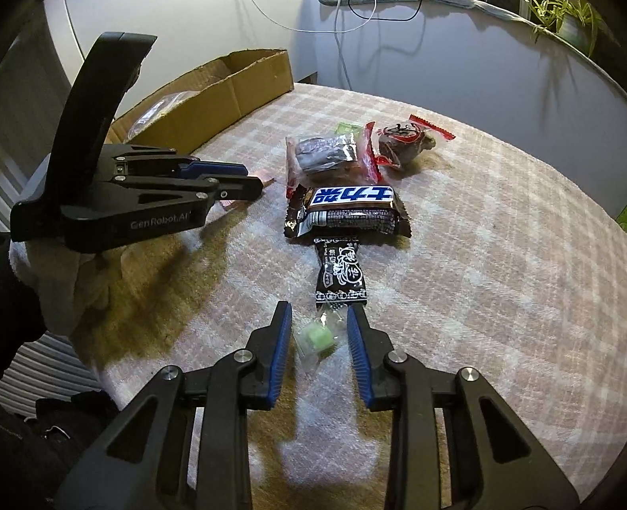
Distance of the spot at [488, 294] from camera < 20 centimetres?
yes
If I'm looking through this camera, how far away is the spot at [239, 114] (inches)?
Its depth is about 10.0 inches.
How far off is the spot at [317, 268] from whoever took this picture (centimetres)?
Roughly 14.9 centimetres.
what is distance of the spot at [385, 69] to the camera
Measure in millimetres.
532 millimetres.
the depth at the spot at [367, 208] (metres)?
Maybe 0.143 metres.
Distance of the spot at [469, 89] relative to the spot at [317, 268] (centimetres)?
Around 65.7 centimetres, point to point.
